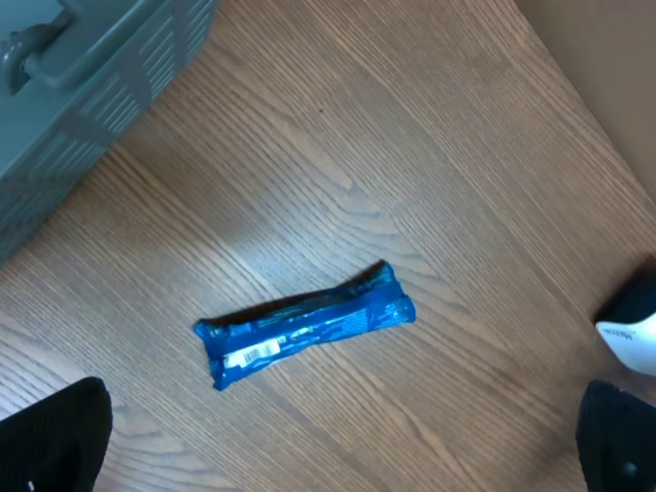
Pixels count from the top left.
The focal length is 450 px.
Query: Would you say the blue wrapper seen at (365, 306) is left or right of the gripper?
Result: With respect to the fingers, the blue wrapper is located on the right.
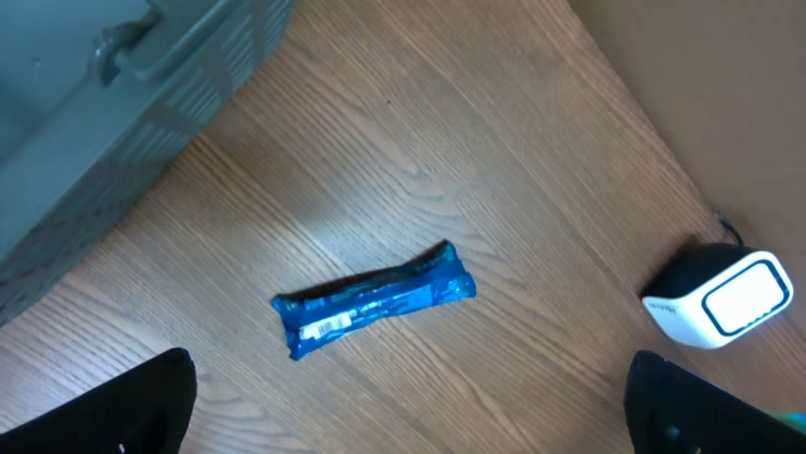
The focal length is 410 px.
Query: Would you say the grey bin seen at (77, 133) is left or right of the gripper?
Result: With respect to the fingers, the grey bin is located on the left.
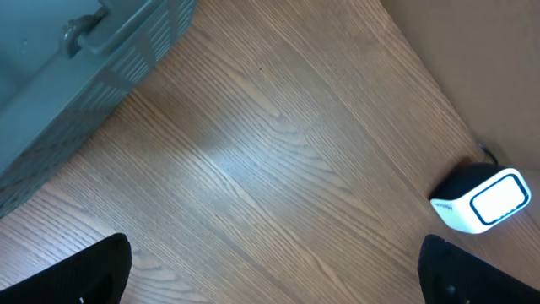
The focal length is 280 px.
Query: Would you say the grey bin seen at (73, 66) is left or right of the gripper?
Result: With respect to the fingers, the grey bin is located on the left.
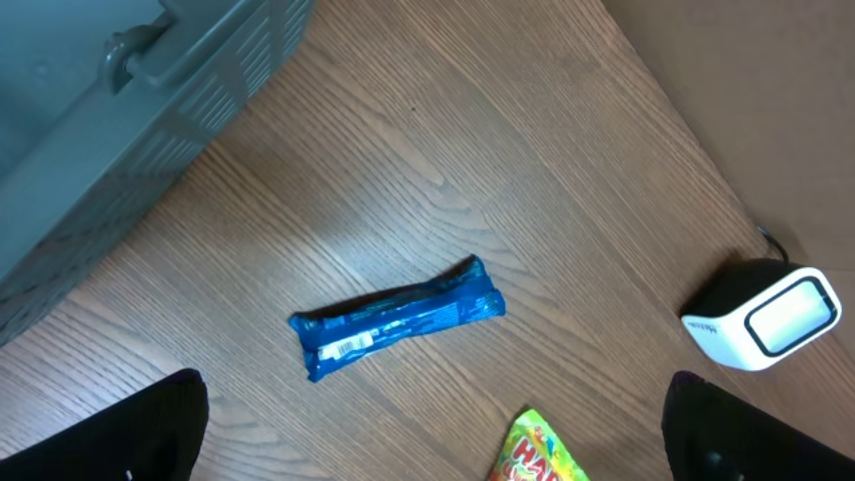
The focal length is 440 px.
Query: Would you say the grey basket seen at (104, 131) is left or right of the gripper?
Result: With respect to the fingers, the grey basket is located on the left.
